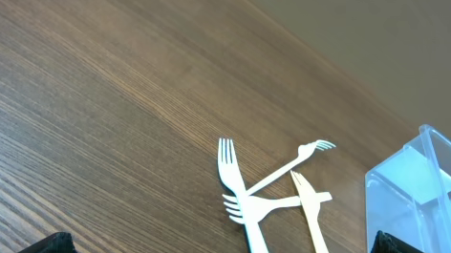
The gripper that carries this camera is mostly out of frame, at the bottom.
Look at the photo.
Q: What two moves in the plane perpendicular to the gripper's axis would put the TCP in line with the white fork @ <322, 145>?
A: It's 5 inches right and 4 inches down in the gripper's frame.
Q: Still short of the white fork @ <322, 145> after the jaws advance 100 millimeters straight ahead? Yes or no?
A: Yes
